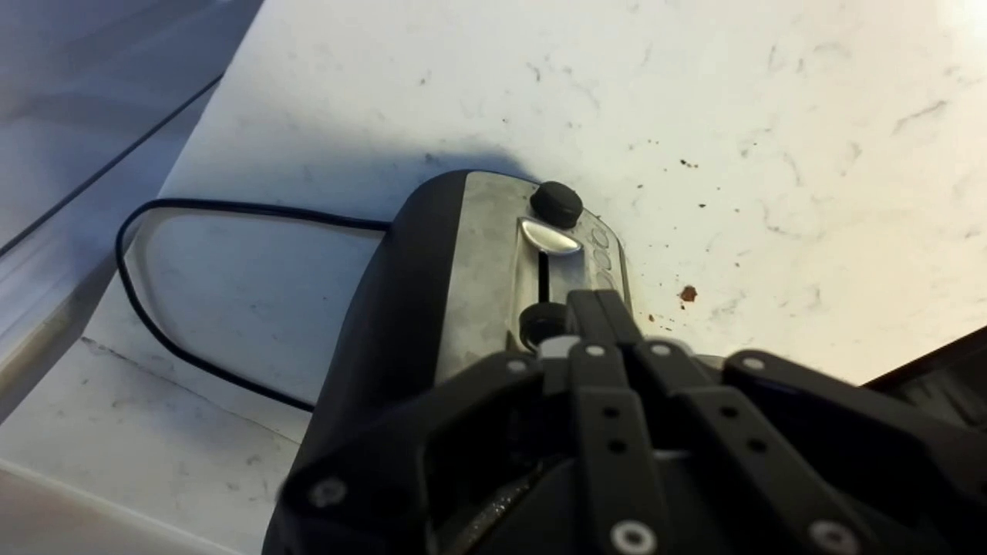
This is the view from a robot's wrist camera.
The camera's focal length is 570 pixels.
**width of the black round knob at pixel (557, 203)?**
Approximately 2.7 centimetres

